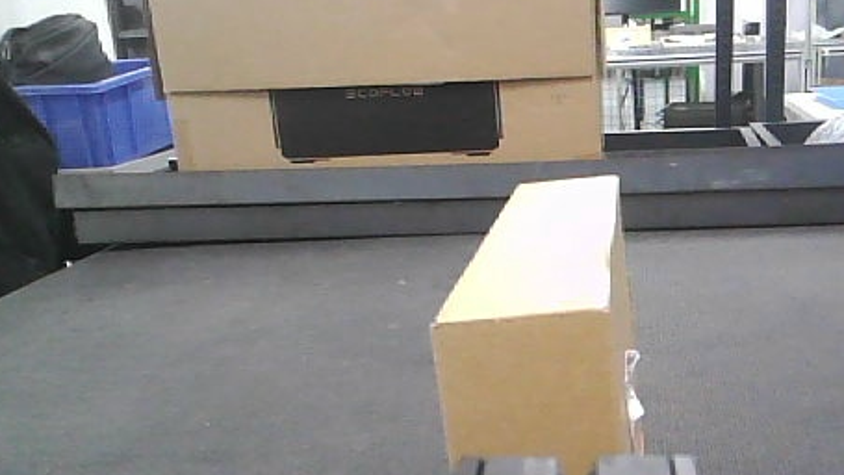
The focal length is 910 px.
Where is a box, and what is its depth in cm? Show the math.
Location: (422, 56)
Edge pixels: (160, 69), (601, 52)
Span in the image = √((601 - 160)² + (69 - 52)²) = 441 px
Physical span ≈ 49.0 cm
Depth = focal length × physical span / span in the image = 910 × 49.0 / 441 = 101.1 cm
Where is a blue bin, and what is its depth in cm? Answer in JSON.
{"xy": [108, 121], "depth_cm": 176.8}
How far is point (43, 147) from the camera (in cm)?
138.7
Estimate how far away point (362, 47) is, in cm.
100.1
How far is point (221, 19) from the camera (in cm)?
100.6
